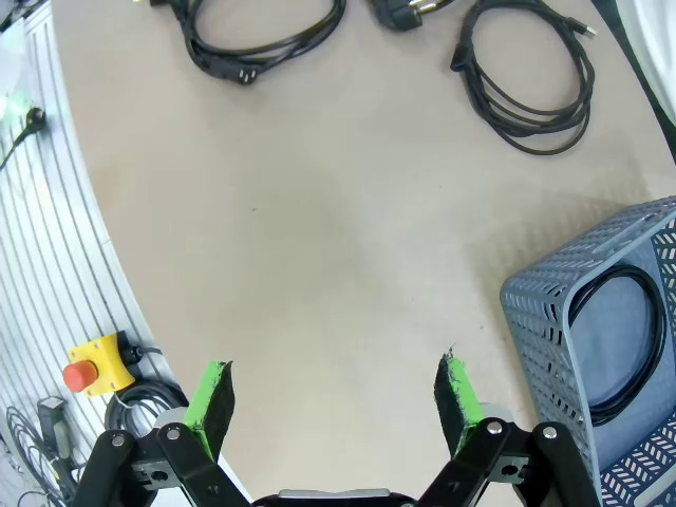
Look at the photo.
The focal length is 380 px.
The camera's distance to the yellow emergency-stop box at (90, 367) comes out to 0.411 m.
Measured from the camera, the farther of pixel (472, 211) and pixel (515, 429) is pixel (472, 211).
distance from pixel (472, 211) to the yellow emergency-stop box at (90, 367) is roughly 0.483 m
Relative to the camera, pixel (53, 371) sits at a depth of 0.480 m.
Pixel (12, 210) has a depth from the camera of 0.468 m.
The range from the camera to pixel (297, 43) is 0.306 m.
